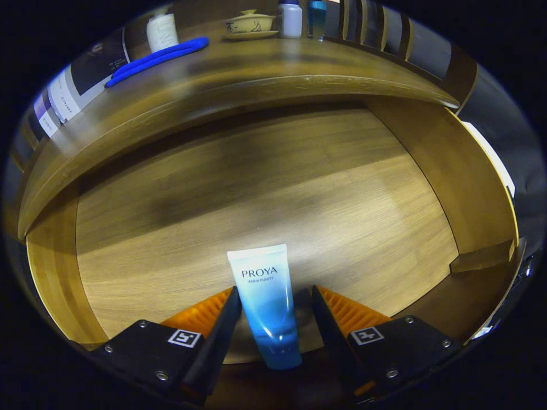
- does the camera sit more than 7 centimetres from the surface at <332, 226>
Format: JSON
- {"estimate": true}
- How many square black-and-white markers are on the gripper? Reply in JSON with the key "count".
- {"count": 2}
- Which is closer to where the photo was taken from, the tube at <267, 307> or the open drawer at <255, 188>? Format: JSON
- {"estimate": "tube"}
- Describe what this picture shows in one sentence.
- A gripper with black and orange fingers is positioned around a blue and white PROYA tube in an open wooden drawer, with a few items on the wooden surface above.
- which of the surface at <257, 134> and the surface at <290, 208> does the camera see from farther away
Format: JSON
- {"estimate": "surface at <257, 134>"}
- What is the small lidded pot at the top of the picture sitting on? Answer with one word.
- Saucer
